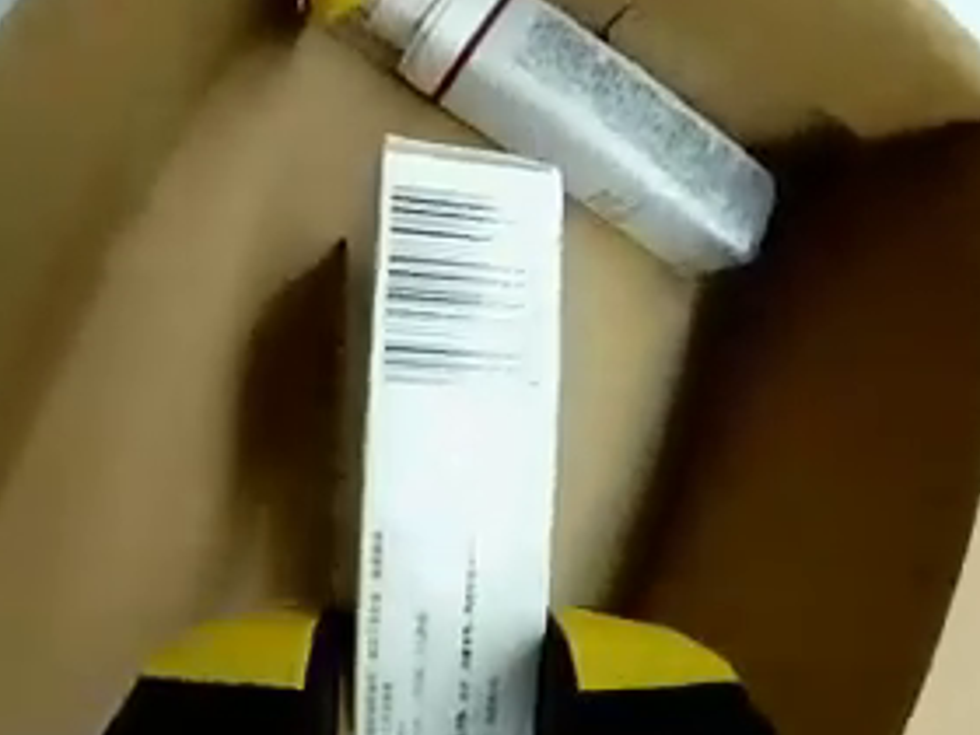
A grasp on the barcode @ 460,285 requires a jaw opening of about 0.8 inches.
